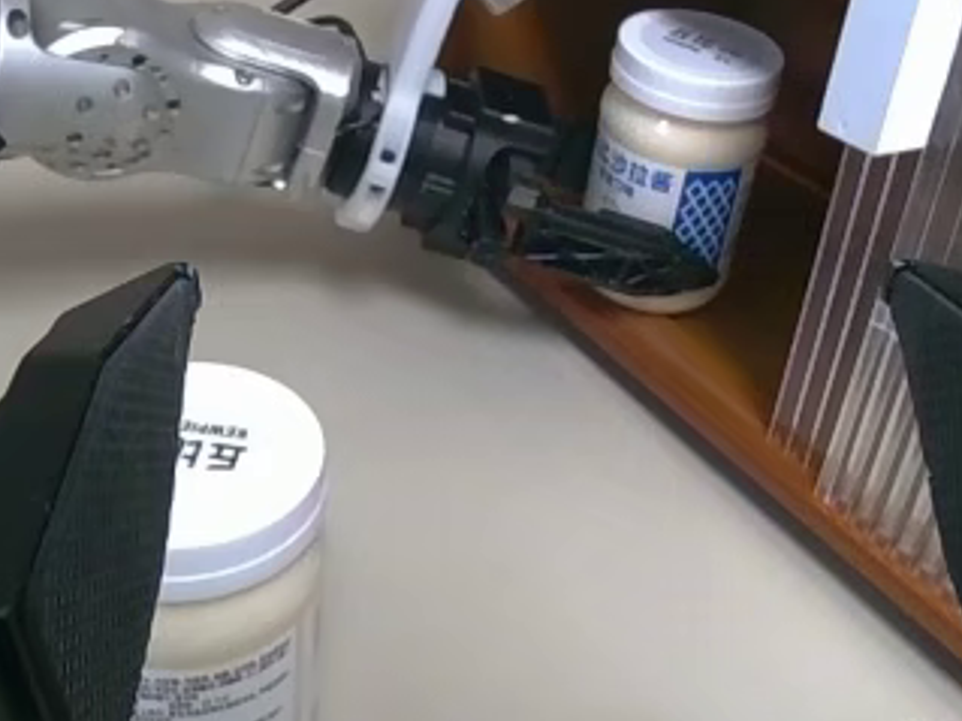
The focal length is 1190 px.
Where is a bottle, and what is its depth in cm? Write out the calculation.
Location: (695, 76)
Endpoints: (597, 143), (753, 179)
Size in the image = sqrt((753 - 597)^2 + (179 - 143)^2) = 160 px
True size ≈ 5.2 cm
Depth = focal length * true size / size in the image = 1190 * 5.2 / 160 = 38.7 cm
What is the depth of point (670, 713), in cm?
29.7
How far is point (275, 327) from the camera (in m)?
0.422
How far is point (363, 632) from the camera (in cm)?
30.5
